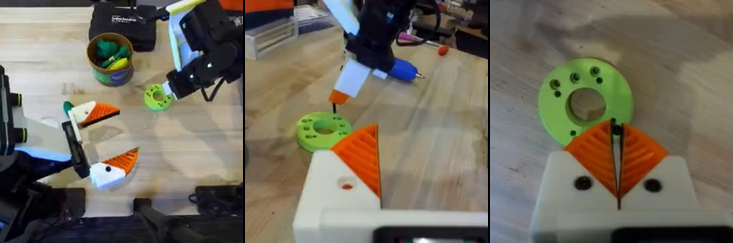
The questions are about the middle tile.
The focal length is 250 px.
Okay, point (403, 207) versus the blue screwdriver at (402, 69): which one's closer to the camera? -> point (403, 207)
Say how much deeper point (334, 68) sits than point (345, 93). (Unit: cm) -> 26.4 centimetres
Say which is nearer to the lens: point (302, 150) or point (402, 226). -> point (402, 226)
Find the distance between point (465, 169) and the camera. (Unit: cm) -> 40.1 centimetres
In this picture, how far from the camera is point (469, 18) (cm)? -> 171.9 centimetres
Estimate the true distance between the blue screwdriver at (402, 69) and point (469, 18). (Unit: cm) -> 143.4 centimetres
